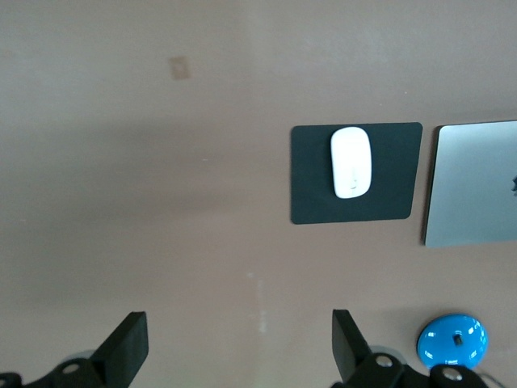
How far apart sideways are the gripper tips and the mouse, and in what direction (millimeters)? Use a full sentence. The TCP must translate sideways to align with the mouse, by 150 millimetres to the right.
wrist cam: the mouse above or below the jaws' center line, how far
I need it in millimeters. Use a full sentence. Relative to where the jaws point in the wrist view, the mouse is 87 millimetres up.
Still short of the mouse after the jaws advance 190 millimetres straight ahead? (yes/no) yes
